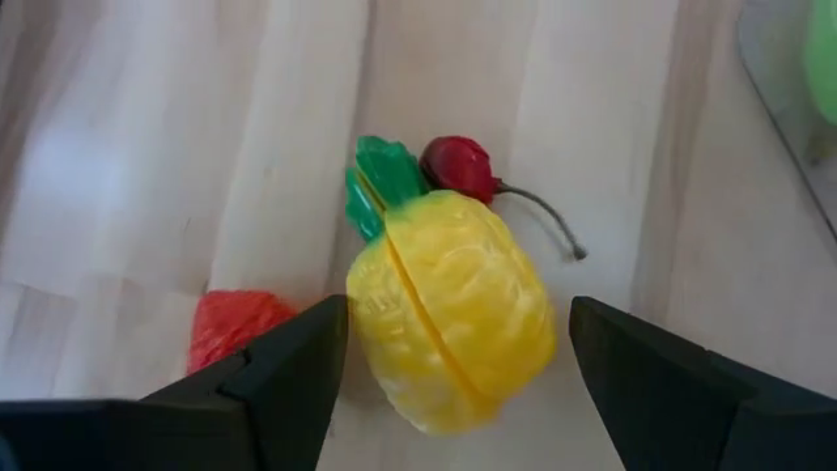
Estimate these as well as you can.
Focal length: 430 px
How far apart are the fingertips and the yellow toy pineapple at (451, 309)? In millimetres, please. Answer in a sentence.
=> Distance from the claw tips to the yellow toy pineapple at (451, 309) is estimated at 19 millimetres.
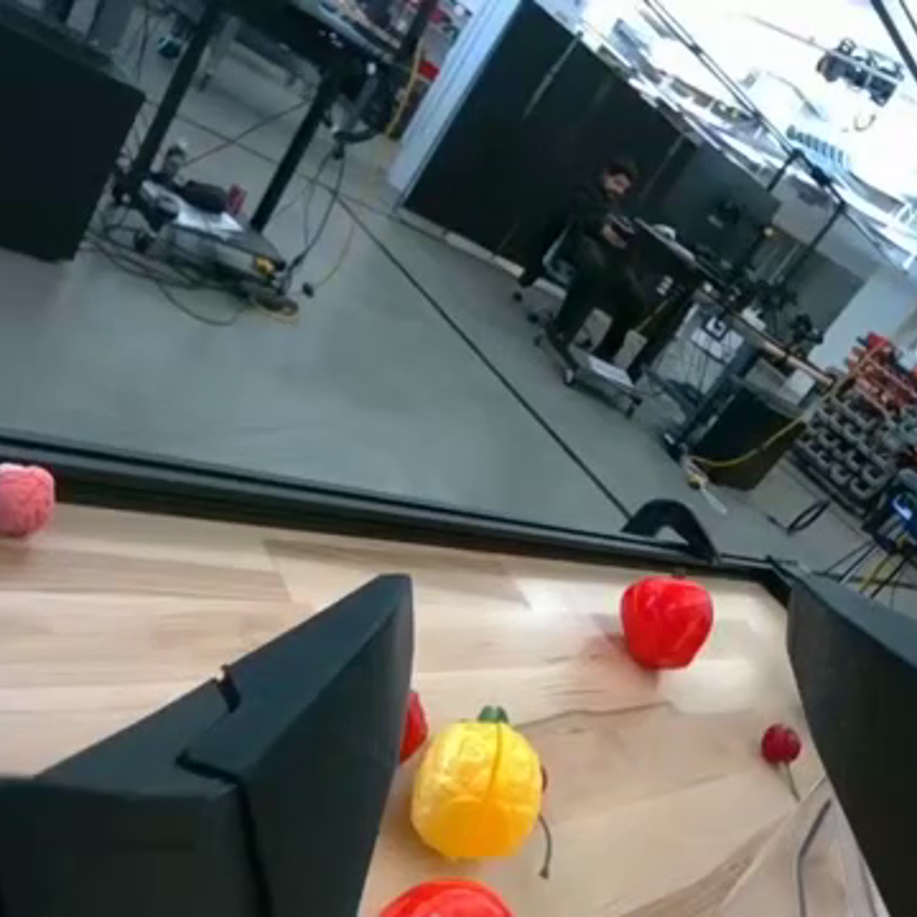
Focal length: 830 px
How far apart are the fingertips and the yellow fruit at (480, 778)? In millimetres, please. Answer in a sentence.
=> Distance from the claw tips to the yellow fruit at (480, 778) is estimated at 194 millimetres.
